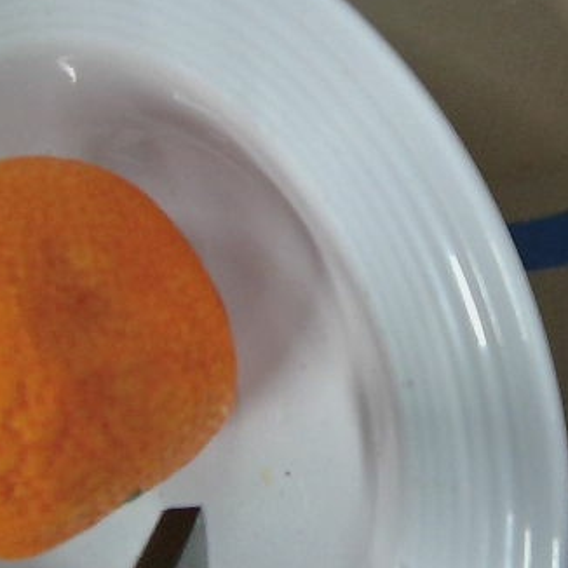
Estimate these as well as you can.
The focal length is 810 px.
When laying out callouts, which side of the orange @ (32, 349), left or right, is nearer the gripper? right
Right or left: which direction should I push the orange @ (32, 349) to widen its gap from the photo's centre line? left
